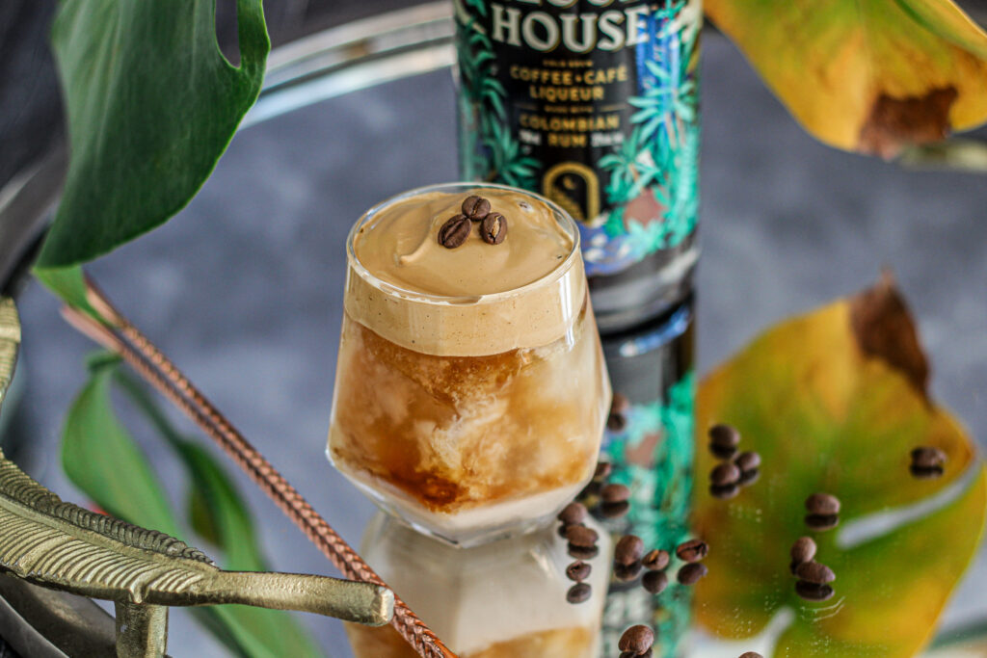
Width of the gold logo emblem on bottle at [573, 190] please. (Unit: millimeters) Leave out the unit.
17
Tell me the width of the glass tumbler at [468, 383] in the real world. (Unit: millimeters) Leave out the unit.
82
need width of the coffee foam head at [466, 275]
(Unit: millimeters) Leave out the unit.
70
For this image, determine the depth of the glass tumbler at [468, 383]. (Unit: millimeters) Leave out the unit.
546
